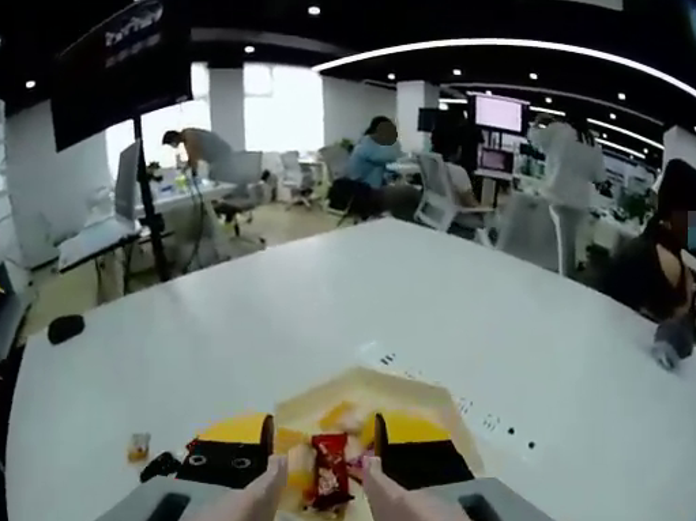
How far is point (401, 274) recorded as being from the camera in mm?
594

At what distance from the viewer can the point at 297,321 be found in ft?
1.393

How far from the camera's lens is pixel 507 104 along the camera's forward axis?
6.565ft

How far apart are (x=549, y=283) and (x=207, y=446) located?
0.789 meters

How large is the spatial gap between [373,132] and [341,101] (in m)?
3.815

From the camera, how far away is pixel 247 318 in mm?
417

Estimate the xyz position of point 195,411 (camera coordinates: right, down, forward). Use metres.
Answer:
(-0.166, 0.165, 0.253)

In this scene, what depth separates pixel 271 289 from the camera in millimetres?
505

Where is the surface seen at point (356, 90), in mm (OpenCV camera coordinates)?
(241, -3676, 5448)

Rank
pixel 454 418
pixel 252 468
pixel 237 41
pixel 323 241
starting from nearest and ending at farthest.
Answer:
pixel 252 468
pixel 454 418
pixel 323 241
pixel 237 41

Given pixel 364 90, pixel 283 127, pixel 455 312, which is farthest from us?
pixel 364 90

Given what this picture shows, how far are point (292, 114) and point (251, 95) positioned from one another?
2.951 ft

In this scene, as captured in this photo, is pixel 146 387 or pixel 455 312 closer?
pixel 146 387

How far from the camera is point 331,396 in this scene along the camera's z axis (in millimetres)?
279

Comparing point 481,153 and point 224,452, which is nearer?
point 224,452

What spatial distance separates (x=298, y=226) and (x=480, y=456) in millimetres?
3022

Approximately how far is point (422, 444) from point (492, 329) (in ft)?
1.383

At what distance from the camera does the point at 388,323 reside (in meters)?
0.438

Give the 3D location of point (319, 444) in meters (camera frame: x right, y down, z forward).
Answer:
(-0.023, 0.164, 0.220)

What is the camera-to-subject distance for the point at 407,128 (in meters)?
5.557

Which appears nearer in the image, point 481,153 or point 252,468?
point 252,468

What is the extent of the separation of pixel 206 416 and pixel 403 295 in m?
0.382

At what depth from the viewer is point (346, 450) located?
0.739 feet
